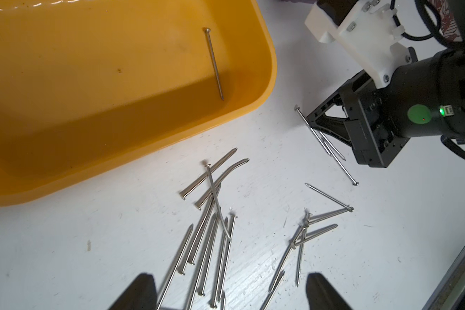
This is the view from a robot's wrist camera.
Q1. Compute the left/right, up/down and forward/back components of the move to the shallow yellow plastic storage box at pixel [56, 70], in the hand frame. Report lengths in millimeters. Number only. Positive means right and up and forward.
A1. -147, 52, 143

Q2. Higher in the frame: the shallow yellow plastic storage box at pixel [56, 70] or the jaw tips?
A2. the shallow yellow plastic storage box at pixel [56, 70]

